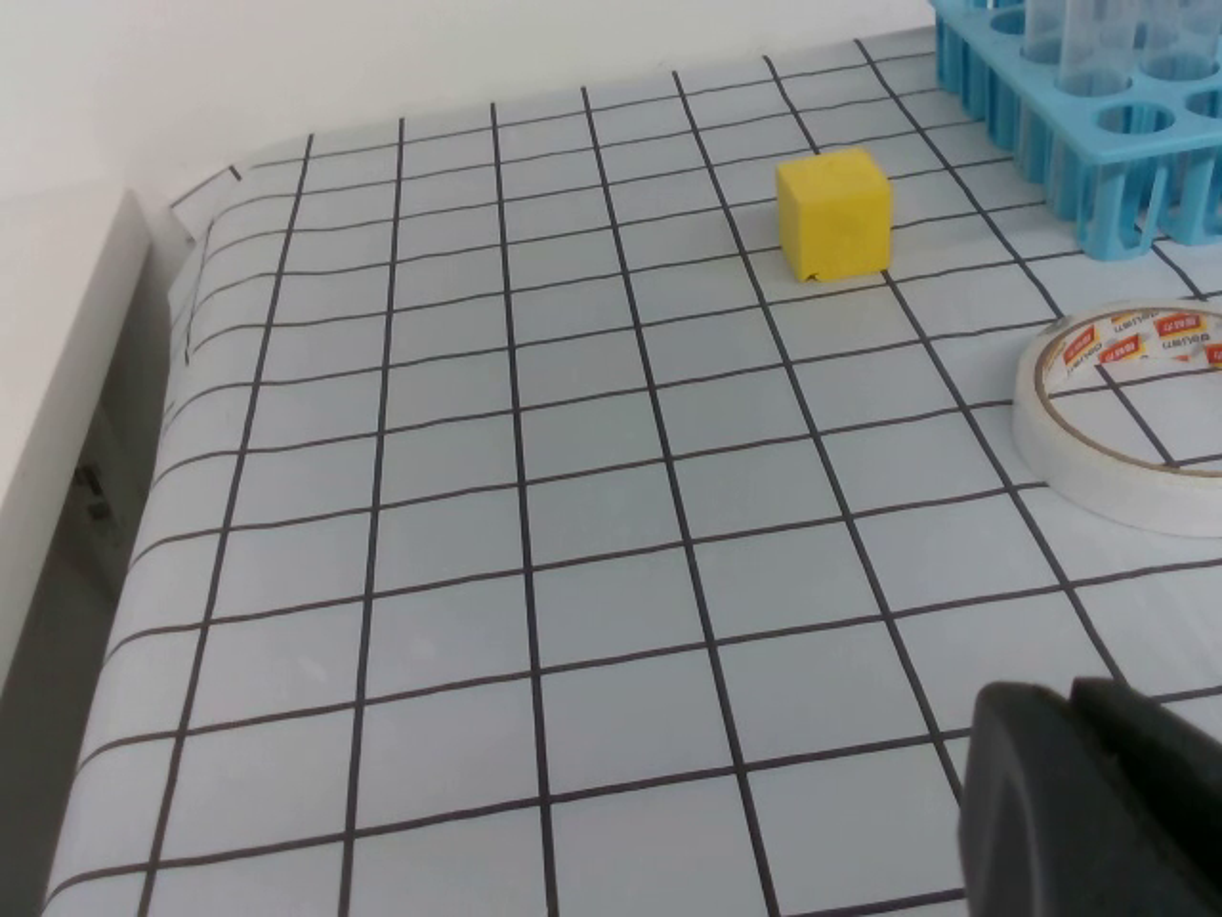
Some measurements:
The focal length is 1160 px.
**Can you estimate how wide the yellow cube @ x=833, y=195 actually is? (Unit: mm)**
That'd be about 46 mm.

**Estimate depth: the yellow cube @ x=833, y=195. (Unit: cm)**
It's roughly 44.8 cm from the lens.

